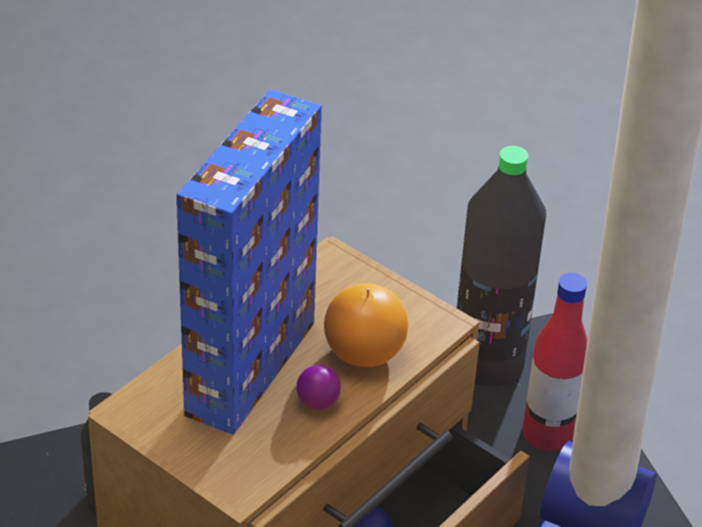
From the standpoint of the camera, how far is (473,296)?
198.5cm

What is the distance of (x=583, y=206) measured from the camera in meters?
3.57

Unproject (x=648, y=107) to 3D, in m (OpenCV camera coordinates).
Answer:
(0.234, -0.123, 1.379)

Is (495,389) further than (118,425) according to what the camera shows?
Yes

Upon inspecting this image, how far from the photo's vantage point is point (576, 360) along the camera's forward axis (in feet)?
6.24

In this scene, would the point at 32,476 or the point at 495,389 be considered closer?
the point at 32,476

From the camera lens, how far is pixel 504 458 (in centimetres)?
185.4

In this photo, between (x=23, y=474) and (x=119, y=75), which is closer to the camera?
(x=23, y=474)

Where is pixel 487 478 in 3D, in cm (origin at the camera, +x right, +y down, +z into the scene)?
(14.7, 23.1, 188.5)

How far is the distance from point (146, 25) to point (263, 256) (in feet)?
8.21

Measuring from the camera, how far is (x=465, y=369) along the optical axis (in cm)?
179.8

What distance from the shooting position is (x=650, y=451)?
3.07m

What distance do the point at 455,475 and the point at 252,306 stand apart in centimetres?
42.5

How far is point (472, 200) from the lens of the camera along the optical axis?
1939mm

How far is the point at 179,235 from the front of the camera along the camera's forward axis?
5.026 ft

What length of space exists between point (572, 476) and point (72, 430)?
58.4 centimetres

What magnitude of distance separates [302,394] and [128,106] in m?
2.18

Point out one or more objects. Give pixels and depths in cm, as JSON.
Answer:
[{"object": "ball", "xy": [318, 386], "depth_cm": 166.9}]
